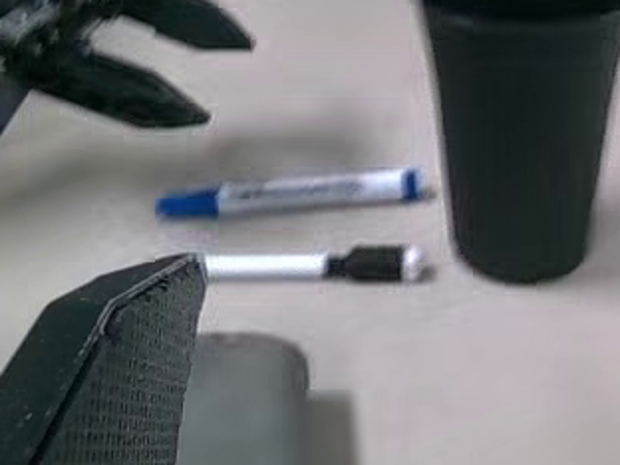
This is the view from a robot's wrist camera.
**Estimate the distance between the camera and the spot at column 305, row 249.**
13.9 inches

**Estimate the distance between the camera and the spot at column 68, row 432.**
2.6 inches

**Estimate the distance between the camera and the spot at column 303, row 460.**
9.9 inches

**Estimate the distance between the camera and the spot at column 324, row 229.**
14.4 inches

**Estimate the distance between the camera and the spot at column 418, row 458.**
9.9 inches

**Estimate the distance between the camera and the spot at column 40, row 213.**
16.0 inches

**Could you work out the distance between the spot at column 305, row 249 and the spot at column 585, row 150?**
5.2 inches

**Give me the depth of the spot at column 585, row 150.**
11.2 inches

